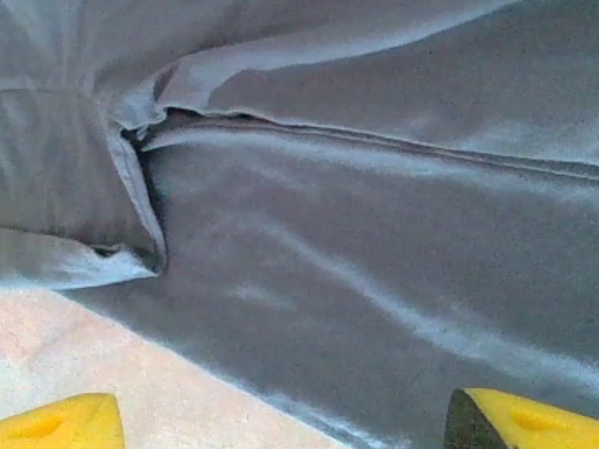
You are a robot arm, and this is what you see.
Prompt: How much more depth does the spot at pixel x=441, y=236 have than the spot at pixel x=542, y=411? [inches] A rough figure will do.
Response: Approx. 6 inches

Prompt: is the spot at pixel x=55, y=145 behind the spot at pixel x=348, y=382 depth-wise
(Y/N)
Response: Y

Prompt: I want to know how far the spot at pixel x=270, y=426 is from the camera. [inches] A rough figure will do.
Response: Approx. 12 inches

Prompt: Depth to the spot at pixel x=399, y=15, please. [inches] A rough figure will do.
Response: Approx. 10 inches

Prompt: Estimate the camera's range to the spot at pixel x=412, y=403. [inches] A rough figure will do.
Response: Approx. 10 inches

